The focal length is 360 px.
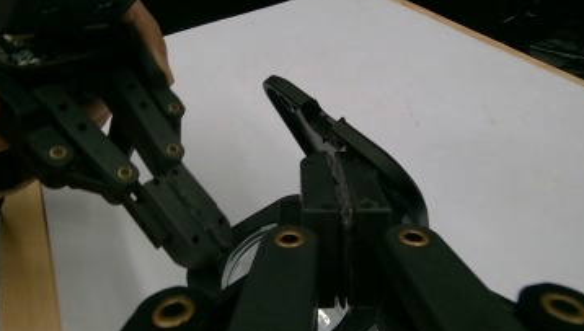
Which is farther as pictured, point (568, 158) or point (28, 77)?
point (568, 158)

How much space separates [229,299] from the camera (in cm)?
6.6

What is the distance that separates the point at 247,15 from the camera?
1.684 ft

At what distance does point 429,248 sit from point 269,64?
38.1 centimetres

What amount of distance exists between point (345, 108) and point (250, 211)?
149 mm

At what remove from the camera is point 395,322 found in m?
0.068

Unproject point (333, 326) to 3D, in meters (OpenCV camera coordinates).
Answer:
(0.016, 0.061, 0.134)

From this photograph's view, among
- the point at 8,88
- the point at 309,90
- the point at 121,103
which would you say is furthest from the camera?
the point at 309,90

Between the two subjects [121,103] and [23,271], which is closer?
[121,103]

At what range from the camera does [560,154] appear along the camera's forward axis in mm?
296

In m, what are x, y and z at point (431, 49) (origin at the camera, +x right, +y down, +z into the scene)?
(0.171, -0.142, 0.425)

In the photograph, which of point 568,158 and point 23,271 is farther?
point 568,158

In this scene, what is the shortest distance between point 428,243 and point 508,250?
8.49 inches

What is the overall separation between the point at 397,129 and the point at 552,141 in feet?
0.446

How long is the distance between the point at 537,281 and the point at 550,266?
0.64 inches

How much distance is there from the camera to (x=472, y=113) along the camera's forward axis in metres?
0.339

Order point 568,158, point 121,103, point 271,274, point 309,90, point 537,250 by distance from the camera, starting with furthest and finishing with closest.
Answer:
point 309,90
point 568,158
point 537,250
point 121,103
point 271,274

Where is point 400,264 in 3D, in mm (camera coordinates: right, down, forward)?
(19, 18, 63)

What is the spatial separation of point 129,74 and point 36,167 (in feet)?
0.171

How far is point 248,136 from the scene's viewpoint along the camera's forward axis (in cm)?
33.6

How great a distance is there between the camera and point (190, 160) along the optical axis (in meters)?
0.317

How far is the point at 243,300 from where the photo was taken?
55 millimetres

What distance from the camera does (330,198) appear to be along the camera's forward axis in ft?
0.268
